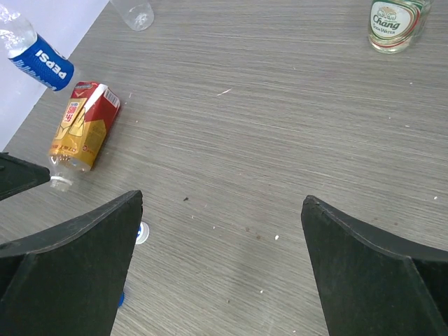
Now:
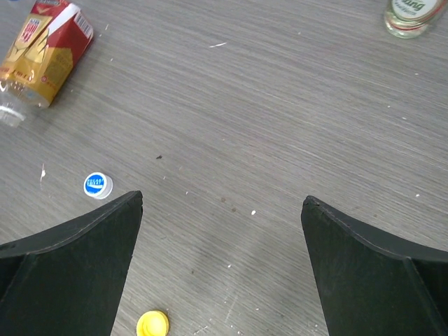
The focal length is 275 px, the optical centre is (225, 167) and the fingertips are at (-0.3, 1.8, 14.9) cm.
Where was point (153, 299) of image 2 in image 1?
[196, 331]
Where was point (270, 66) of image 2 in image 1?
[272, 101]
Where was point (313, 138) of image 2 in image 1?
[322, 159]
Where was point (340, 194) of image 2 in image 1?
[357, 208]
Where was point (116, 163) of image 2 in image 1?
[150, 210]
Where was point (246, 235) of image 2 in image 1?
[273, 260]
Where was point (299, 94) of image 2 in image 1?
[302, 121]
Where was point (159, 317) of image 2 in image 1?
out of view
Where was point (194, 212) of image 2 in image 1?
[223, 244]
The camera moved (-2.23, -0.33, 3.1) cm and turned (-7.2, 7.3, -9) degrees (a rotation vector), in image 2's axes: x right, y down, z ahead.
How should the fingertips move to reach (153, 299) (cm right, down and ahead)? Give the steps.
Match in image 1: (196, 331)
Lens distortion: small, but there's too little parallax to triangulate reliably
Depth ≈ 28.7 cm
Right of the camera = (x − centre x) × depth / focal length = (153 − 225) × 28.7 / 275 = -7.5 cm
Down from the camera = (y − centre y) × depth / focal length = (299 − 167) × 28.7 / 275 = 13.8 cm
Offset = (right, down, depth) − fingertips = (-7.5, 13.8, 28.7) − (-0.3, 1.8, 14.9) = (-7.2, 12.0, 13.8) cm
Between the fingers? no
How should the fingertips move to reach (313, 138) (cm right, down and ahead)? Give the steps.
Match in image 1: (322, 159)
Lens distortion: small
Without the rotation = (322, 159) rotated by (7.2, -7.3, 9) degrees = (288, 137)
Disparity in x = 288 − 313 = -25 px
Pixels from centre = 288 − 225 = 63 px
Depth = (focal length × move right − pixels from centre × move ahead) / disparity = (275 × (-2.23) − 63 × 3.1) / (-25) = (-613.25 − 195.3) / (-25) = -808.55 / (-25) = 32.3 cm
Right of the camera = (x − centre x) × depth / focal length = (313 − 225) × 32.3 / 275 = 10.3 cm
Down from the camera = (y − centre y) × depth / focal length = (138 − 167) × 32.3 / 275 = -3.4 cm
Offset = (right, down, depth) − fingertips = (10.3, -3.4, 32.3) − (-0.3, 1.8, 14.9) = (10.6, -5.2, 17.4) cm
Between the fingers? no
